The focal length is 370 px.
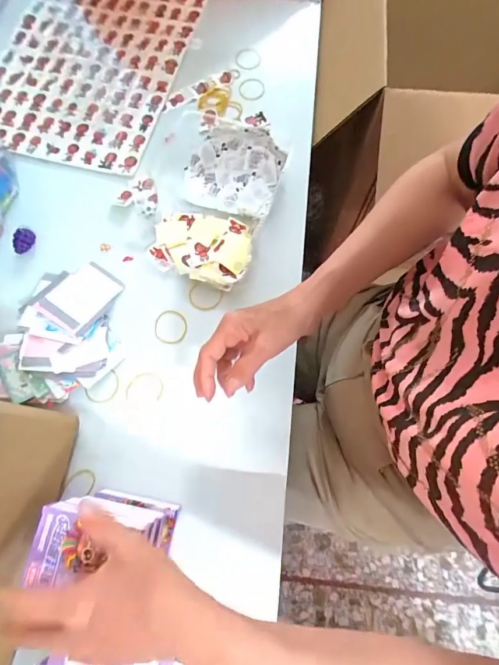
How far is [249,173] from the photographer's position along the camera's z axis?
1.678 ft

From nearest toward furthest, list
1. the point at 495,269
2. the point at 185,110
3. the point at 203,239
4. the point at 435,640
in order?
the point at 495,269, the point at 203,239, the point at 185,110, the point at 435,640

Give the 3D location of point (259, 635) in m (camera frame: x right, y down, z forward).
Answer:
(0.006, 0.203, 0.245)

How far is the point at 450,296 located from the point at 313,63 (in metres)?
0.808

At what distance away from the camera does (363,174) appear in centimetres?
60.4

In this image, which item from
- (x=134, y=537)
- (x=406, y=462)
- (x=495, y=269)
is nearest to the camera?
(x=495, y=269)

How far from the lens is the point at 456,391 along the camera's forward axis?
0.889 ft

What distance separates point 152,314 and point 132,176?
219 mm

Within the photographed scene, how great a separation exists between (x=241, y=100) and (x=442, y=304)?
50.7 cm

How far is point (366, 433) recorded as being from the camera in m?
0.426

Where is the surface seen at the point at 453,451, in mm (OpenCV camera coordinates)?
(138, 80, 246)

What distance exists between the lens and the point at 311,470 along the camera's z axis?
50.8 cm

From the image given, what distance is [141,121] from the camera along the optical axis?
565 mm

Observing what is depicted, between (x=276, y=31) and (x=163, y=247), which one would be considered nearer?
(x=163, y=247)

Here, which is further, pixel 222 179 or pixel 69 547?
pixel 222 179

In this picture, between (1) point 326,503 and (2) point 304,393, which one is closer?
(1) point 326,503

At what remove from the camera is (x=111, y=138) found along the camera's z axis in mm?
552

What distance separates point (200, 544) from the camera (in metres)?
0.394

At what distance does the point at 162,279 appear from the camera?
0.479 meters

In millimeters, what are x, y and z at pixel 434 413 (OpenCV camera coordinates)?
(140, 62, 278)

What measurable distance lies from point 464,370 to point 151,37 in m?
0.706

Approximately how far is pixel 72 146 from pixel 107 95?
0.108 m

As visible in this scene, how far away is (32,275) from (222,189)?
28.0cm
